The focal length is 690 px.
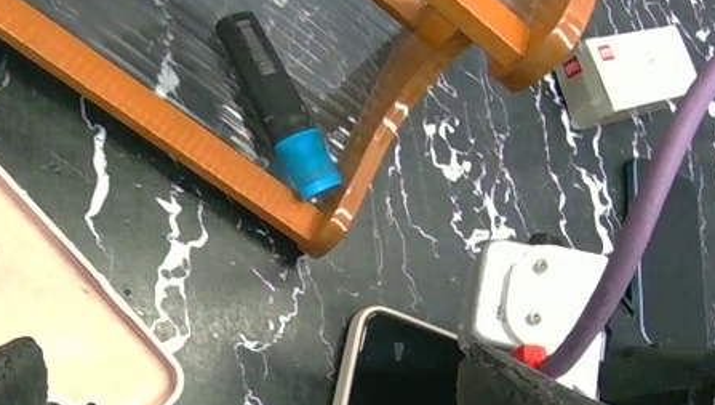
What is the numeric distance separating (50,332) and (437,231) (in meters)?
0.238

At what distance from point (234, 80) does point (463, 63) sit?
0.598 ft

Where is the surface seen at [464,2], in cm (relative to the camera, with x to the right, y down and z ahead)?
(3.8, -7.2, 26.7)

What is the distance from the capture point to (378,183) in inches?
16.66

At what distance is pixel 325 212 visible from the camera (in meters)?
0.363

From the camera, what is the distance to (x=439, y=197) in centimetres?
44.5

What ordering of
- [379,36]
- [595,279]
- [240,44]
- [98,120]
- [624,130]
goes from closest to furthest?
[595,279], [98,120], [240,44], [379,36], [624,130]

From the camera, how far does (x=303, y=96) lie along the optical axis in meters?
0.396

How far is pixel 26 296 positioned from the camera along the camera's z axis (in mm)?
293

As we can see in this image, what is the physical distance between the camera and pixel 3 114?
31.7 cm

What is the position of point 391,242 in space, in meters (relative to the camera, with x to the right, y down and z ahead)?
(0.019, 0.024, 0.415)

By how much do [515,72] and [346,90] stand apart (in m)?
0.150

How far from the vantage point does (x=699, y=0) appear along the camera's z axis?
678 mm

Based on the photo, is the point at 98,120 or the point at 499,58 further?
the point at 98,120

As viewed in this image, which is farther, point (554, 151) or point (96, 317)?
point (554, 151)

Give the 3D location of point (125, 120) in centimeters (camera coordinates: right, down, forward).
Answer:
(-11.3, -4.0, 32.9)

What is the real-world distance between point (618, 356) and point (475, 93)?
9.20 inches

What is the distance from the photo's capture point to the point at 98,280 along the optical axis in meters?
0.305

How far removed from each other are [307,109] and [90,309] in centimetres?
16.4

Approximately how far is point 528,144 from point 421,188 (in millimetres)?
104

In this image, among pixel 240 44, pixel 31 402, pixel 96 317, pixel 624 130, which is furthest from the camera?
pixel 624 130

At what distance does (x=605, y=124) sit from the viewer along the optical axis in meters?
0.553

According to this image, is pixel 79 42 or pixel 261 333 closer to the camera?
pixel 79 42
